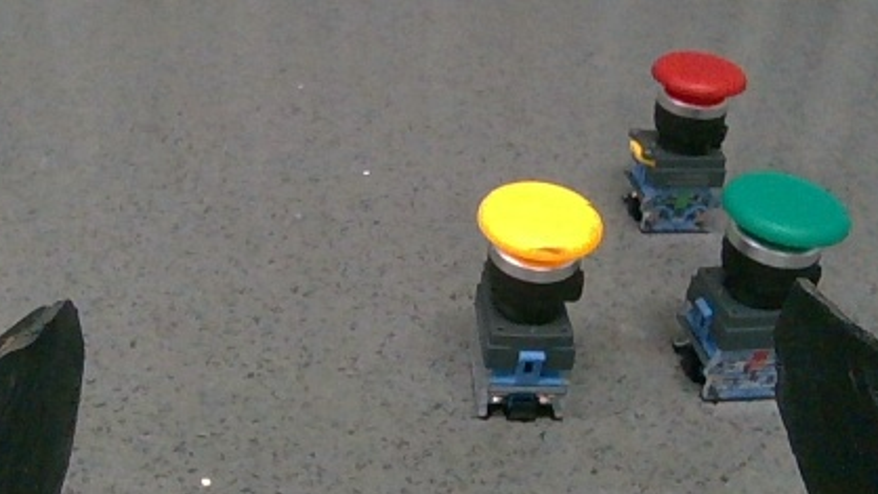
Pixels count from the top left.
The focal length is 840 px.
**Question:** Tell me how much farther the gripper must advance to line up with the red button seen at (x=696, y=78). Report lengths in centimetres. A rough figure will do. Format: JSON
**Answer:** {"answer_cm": 24}

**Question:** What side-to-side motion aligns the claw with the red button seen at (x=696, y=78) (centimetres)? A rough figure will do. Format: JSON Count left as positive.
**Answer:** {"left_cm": -14}

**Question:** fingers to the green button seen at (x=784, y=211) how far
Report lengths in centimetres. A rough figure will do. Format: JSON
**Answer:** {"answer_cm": 21}

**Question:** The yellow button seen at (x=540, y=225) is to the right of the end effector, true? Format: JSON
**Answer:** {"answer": true}

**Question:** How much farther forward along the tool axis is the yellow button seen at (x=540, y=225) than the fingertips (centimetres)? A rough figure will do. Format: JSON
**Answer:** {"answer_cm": 13}

